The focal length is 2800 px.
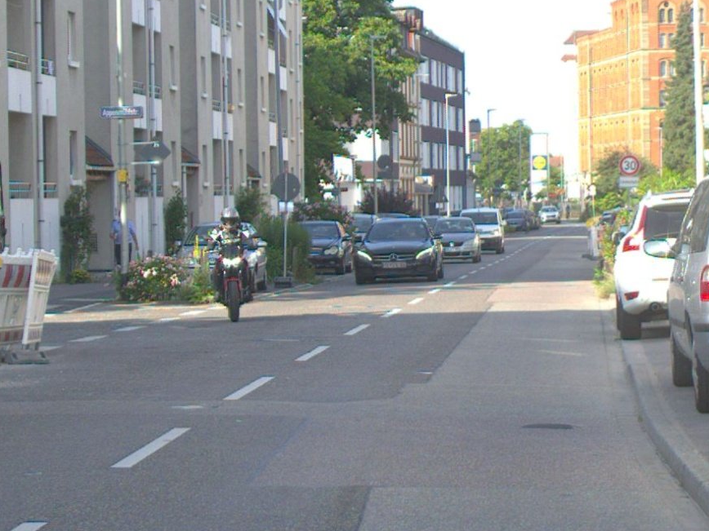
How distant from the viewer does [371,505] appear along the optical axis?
14368 mm

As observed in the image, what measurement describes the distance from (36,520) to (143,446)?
14.1ft

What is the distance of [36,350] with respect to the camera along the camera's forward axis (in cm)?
2818

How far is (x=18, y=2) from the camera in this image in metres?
56.9

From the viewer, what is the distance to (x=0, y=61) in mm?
54739

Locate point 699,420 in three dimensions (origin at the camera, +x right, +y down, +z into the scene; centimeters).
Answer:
(234, 105, 1907)

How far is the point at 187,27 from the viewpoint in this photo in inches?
3114

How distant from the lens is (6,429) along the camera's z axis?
19.3m

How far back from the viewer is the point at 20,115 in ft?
186

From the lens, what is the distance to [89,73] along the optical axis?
64010 millimetres

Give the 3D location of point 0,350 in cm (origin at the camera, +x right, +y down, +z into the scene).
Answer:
(-359, 85, 2832)

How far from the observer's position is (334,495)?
1485 cm

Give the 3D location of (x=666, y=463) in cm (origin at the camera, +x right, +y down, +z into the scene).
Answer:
(189, 119, 1697)
